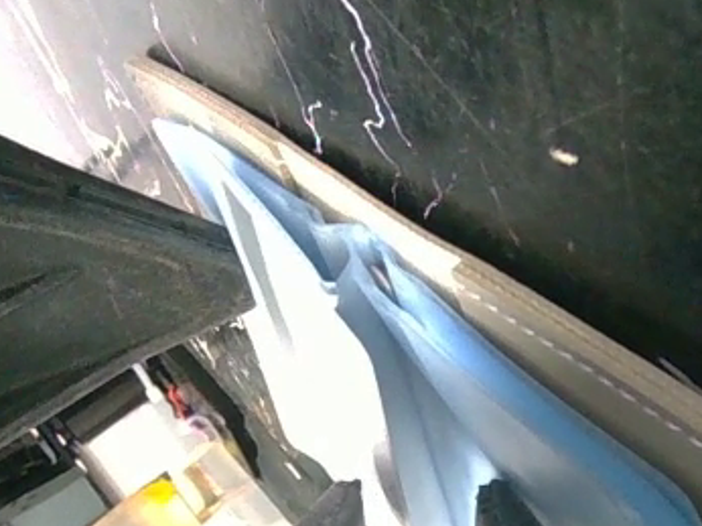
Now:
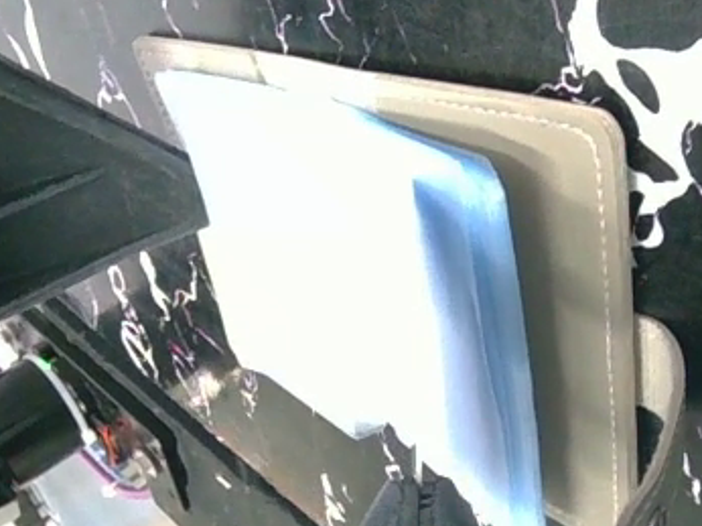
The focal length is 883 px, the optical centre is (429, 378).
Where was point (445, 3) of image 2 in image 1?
[573, 188]
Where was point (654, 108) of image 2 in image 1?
out of view
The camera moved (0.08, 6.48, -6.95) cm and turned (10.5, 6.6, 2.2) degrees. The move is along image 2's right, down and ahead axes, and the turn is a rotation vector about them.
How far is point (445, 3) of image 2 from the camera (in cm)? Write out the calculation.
Match in image 1: (573, 188)
Lens distortion: small
Corrected for the turn = (573, 188) rotated by (-10.5, -6.6, -2.2) degrees = (464, 351)
Disparity in y = 351 − 3 = 348 px
Pixels from centre = 351 − 378 = -27 px
Depth = (focal length × move down − pixels from centre × move ahead) / disparity = (883 × 6.48 − (-27) × (-6.95)) / 348 = (5721.84 − 187.65) / 348 = 5534.19 / 348 = 15.9 cm
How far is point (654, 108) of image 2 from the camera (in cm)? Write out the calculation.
Match in image 1: out of view, so can't triangulate
Depth ≈ 13.9 cm
